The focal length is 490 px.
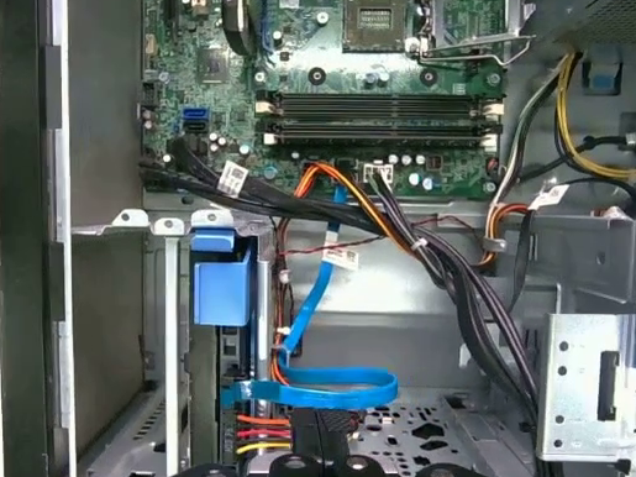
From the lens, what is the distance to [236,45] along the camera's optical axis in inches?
11.32

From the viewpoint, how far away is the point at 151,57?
33.1 cm

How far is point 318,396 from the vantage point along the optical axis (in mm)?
196

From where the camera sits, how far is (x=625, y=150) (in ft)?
1.148

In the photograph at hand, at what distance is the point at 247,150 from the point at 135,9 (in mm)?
120

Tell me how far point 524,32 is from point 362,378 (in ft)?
0.771

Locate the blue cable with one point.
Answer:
[320,398]

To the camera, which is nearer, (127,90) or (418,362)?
(127,90)

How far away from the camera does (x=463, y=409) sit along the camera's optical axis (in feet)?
1.160

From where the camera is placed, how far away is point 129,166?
12.17 inches

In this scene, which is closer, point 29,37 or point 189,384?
point 29,37

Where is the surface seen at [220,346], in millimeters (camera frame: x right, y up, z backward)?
(-42, -46, -208)

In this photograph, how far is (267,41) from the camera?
0.327 metres

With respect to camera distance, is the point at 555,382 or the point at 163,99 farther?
the point at 163,99

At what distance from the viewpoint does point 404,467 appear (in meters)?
0.274

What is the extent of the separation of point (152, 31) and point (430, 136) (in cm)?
20.2

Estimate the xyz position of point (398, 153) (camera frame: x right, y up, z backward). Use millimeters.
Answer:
(53, 57, -334)

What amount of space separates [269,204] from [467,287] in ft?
0.382
